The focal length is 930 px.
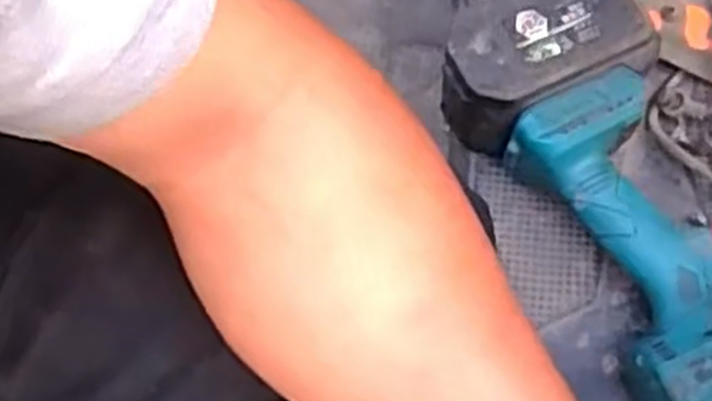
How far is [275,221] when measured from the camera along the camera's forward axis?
34.2 cm

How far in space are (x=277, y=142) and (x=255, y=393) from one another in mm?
147

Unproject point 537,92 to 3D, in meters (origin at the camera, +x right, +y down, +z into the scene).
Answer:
(0.099, -0.059, 0.497)

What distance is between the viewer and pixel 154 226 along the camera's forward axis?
0.442 meters

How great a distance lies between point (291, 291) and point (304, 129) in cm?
5.9

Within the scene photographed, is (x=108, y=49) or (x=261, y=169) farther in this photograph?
(x=261, y=169)

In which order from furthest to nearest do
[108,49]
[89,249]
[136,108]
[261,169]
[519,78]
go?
1. [519,78]
2. [89,249]
3. [261,169]
4. [136,108]
5. [108,49]

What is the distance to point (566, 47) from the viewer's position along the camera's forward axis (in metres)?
0.505

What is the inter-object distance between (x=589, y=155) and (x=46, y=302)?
28.3cm

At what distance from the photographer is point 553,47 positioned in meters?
0.504

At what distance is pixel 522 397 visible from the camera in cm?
34.1

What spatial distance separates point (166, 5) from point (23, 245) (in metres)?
0.210

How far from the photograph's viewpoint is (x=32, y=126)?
299mm

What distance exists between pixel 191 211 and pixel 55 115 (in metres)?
0.077

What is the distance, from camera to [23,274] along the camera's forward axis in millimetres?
463

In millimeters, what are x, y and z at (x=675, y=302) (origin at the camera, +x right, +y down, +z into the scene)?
(167, 54, 477)

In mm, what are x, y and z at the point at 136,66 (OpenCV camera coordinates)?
(-64, -40, 287)

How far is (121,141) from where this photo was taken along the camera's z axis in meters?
0.318

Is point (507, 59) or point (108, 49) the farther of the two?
point (507, 59)

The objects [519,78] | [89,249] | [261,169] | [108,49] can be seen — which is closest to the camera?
[108,49]

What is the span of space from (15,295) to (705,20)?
0.423 m

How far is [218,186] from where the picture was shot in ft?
1.136

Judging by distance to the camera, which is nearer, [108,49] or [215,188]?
[108,49]
